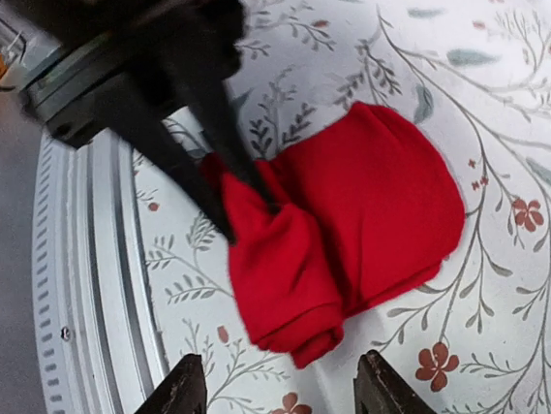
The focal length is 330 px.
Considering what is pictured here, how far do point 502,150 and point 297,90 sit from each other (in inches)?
4.42

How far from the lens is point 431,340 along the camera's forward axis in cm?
11.3

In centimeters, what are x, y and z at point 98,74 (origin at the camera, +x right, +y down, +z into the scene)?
(-6.2, -4.6, 9.7)

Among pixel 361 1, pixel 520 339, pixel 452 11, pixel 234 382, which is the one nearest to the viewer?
pixel 520 339

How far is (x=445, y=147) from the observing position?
0.14 meters

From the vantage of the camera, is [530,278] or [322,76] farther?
[322,76]

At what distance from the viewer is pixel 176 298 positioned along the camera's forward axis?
0.16m

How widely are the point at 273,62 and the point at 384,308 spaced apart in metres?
0.15

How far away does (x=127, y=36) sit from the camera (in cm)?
9.9

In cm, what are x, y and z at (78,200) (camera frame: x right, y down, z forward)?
(-15.0, -0.4, 22.2)

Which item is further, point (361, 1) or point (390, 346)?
point (361, 1)

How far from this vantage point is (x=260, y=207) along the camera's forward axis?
119 mm

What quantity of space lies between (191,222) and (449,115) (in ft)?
0.47

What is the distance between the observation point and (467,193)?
0.12m

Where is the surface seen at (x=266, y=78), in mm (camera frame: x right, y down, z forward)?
(-5, -78, 189)

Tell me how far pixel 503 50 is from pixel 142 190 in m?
0.23

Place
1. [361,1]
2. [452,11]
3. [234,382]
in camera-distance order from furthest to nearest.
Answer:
[361,1] > [452,11] > [234,382]

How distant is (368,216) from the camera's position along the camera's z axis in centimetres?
12.9

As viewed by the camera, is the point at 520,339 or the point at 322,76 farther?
the point at 322,76

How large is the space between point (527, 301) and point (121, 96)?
0.17m

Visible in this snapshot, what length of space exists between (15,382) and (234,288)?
244 mm

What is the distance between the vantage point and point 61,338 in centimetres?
18.3

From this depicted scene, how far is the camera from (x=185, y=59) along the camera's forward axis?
0.10m
